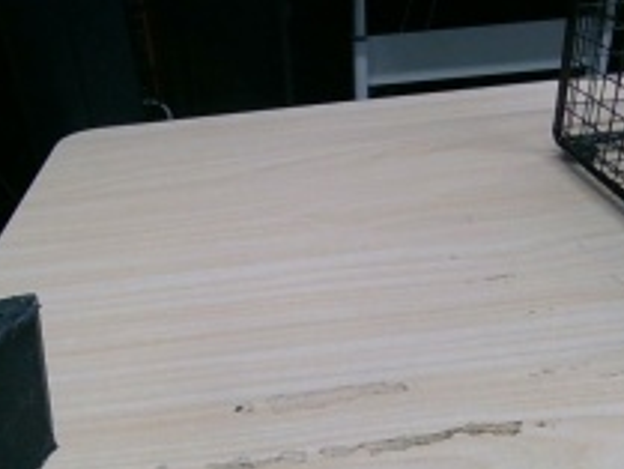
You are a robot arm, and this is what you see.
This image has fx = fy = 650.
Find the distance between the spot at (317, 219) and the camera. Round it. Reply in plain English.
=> Depth: 33 cm.
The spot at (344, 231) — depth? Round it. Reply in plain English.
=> 31 cm or so.
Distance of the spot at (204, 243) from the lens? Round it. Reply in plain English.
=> Looks like 32 cm.
